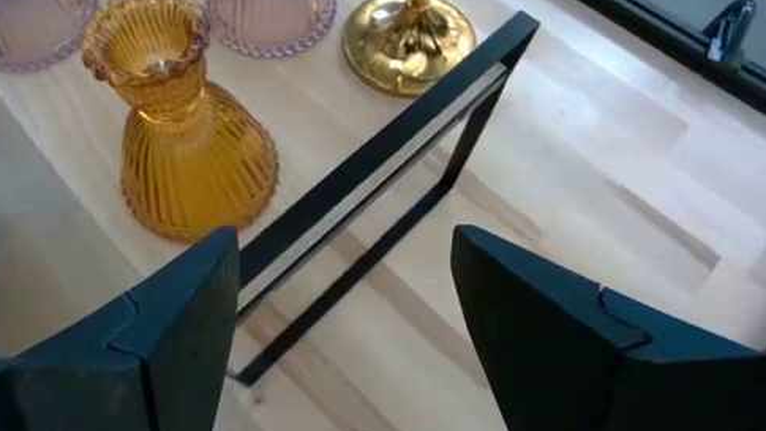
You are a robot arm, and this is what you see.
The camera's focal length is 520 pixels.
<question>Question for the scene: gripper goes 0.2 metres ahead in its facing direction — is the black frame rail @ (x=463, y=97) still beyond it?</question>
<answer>Nope.</answer>
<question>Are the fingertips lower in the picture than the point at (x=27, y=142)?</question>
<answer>Yep.</answer>
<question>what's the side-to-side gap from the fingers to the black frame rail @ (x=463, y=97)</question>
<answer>0.058 metres right.</answer>
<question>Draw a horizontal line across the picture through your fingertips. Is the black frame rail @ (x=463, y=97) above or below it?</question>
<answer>Above.</answer>
